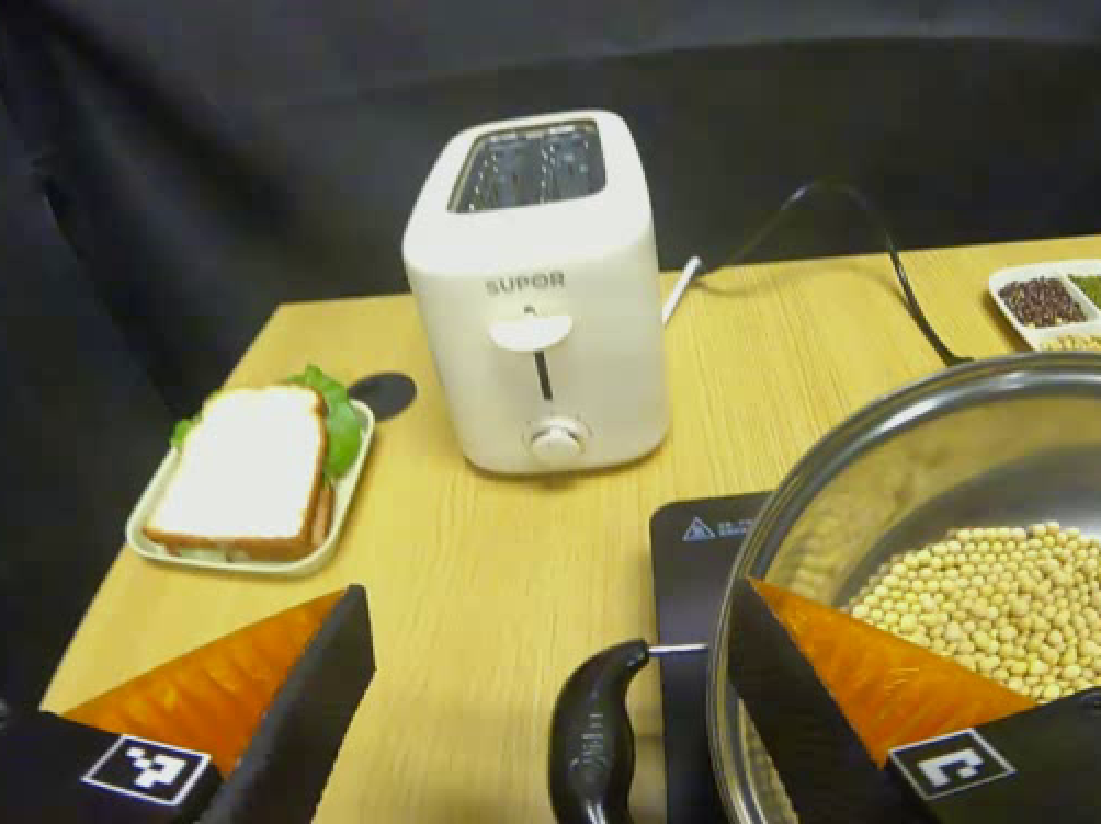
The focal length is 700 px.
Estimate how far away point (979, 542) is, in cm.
23.0
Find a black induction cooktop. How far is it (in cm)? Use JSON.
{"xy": [700, 540], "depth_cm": 27.1}
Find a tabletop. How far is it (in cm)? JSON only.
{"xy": [461, 605], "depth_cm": 30.0}
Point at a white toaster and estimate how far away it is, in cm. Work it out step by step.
Location: (538, 288)
Edge pixels: (420, 314), (659, 280)
Size in the image = sqrt((659 - 420)**2 + (314 - 280)**2) = 241 px
Actual size ~ 10.9 cm
Depth = focal length * actual size / size in the image = 700 * 10.9 / 241 = 31.7 cm
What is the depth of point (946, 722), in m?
0.078
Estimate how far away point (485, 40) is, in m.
0.528
